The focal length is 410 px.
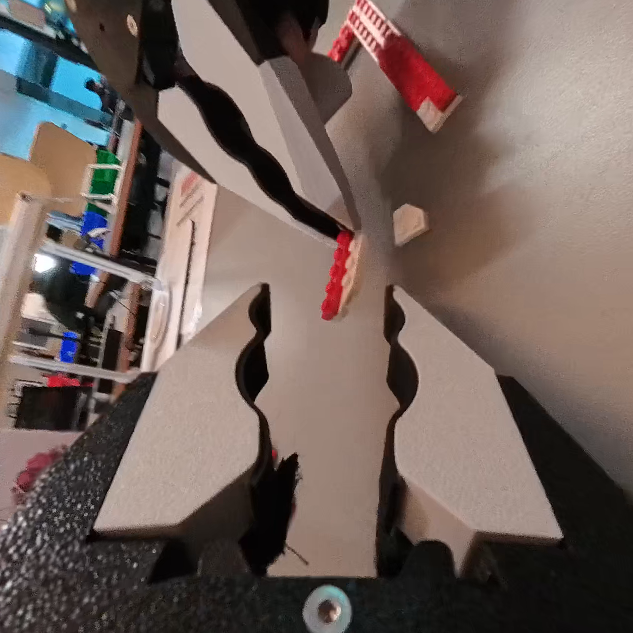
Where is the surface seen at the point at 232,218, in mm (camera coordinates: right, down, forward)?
(-76, -89, 377)

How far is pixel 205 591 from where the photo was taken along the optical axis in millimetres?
50

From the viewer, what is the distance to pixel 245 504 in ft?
0.229

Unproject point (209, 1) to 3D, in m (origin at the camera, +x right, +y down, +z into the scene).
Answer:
(-0.035, -0.102, 0.137)

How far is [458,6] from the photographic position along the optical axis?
0.577ft

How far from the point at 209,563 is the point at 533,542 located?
0.158 ft

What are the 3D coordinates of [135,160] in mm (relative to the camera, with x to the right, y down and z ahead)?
(-805, -690, 1851)

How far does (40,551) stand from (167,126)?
17.7 cm

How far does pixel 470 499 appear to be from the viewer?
2.57 inches

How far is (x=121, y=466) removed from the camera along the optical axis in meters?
0.072

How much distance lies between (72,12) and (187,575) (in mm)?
221

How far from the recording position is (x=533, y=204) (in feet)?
0.416

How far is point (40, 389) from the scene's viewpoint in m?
2.987

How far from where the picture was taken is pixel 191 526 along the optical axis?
0.063 metres

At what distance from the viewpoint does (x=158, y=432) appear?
78 mm

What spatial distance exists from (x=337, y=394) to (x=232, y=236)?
22.3 cm
